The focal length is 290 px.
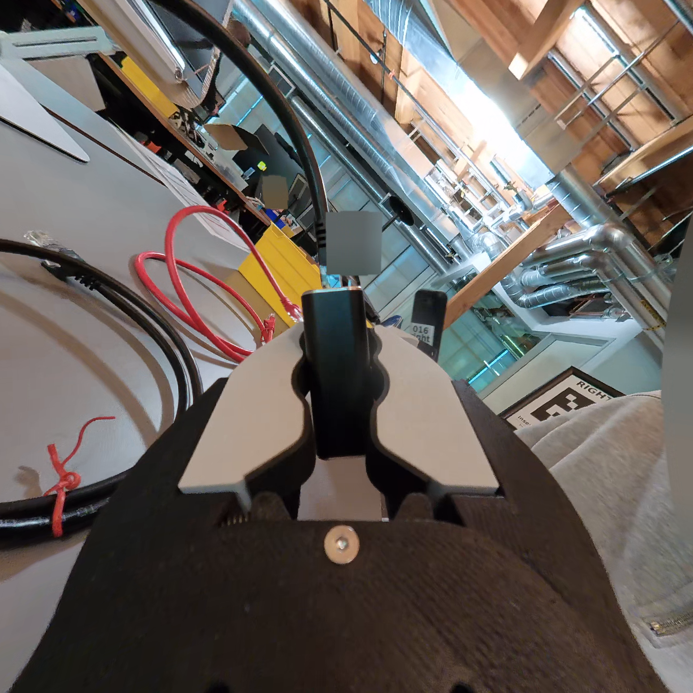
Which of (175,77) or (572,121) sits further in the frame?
(572,121)

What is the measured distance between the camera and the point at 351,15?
3.872m

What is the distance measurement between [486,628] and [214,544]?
44 mm

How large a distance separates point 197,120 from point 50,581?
3340 mm

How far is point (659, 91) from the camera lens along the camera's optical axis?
2058mm

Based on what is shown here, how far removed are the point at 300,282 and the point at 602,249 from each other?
8.945 ft

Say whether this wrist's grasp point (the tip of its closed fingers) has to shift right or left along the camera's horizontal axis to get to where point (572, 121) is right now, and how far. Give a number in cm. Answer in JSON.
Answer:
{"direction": "right", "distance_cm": 201.1}

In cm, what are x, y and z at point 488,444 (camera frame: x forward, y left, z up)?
(7.2, -3.5, -2.4)

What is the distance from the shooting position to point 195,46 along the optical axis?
324mm

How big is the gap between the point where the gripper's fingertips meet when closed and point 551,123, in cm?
309.6

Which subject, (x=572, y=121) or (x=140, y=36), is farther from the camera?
(x=572, y=121)

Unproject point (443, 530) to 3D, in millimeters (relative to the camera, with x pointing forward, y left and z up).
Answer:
(52, -17, -33)

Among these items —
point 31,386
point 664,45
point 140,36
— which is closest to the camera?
point 31,386

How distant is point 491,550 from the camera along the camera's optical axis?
1.94 inches

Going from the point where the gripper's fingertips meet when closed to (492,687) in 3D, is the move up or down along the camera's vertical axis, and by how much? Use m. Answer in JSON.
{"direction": "down", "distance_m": 0.052}

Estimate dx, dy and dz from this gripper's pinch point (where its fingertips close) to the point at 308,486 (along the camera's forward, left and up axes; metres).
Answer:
(0.070, 0.026, -0.112)

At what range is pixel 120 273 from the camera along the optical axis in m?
0.223

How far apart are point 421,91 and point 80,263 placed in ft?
17.375

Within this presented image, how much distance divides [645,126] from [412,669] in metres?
3.765

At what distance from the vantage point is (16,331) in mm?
128

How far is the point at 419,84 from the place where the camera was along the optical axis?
389.9cm

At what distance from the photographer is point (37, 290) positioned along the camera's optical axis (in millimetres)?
152

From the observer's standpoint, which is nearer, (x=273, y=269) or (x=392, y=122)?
(x=273, y=269)

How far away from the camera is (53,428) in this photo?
11.2cm

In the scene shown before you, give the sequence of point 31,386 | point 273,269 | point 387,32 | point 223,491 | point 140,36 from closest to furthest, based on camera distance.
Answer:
point 223,491
point 31,386
point 140,36
point 273,269
point 387,32

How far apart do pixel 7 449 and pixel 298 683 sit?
12.2cm

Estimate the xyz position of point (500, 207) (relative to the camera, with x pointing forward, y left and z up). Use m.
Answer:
(3.888, -2.064, 1.856)
